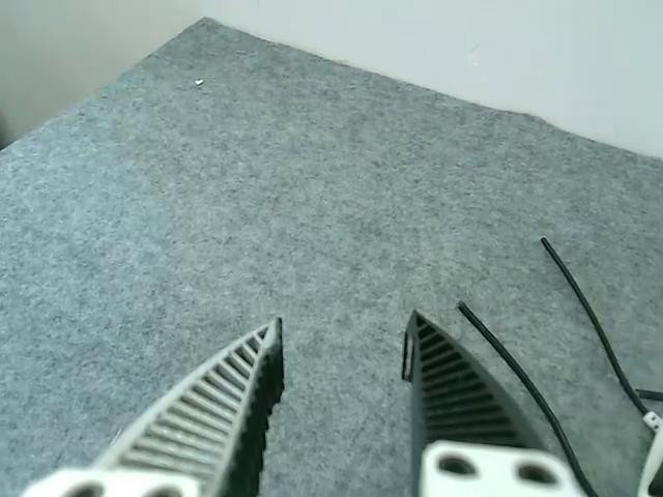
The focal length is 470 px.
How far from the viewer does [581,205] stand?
361 millimetres

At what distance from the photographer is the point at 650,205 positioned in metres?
0.36

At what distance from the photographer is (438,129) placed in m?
0.42

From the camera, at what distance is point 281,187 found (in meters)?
0.37

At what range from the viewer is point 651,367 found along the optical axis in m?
0.28

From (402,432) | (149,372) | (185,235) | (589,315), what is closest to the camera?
(402,432)

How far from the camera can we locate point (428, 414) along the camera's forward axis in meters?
0.10

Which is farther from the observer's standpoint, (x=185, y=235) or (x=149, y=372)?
(x=185, y=235)

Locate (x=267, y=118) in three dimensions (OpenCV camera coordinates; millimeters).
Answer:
(-56, -120, 427)

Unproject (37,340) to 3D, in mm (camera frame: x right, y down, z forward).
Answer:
(-180, 56, 289)

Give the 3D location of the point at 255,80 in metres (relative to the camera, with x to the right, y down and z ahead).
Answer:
(-0.073, -0.168, 0.464)

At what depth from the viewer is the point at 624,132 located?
0.40m

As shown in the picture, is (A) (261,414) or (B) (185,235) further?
(B) (185,235)

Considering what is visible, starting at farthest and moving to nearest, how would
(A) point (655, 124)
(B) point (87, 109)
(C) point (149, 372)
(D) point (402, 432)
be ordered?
(B) point (87, 109) > (A) point (655, 124) > (C) point (149, 372) > (D) point (402, 432)

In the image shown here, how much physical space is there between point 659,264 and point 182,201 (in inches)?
13.72

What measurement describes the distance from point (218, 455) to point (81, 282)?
277mm

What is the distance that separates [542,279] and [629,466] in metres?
0.12

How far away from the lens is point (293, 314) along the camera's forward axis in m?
0.30

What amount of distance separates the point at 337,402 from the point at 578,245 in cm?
20.8

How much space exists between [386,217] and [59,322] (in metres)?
0.23

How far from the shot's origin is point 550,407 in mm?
264

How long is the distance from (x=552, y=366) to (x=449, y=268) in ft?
0.28
